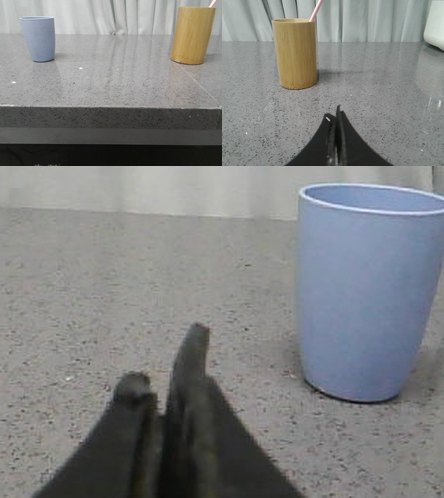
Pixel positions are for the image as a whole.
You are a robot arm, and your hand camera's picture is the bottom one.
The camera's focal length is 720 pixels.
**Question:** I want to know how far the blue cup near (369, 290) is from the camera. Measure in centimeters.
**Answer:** 35.5 cm.

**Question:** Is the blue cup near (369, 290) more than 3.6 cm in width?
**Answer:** Yes.

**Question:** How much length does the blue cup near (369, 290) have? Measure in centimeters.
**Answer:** 12.2 cm.

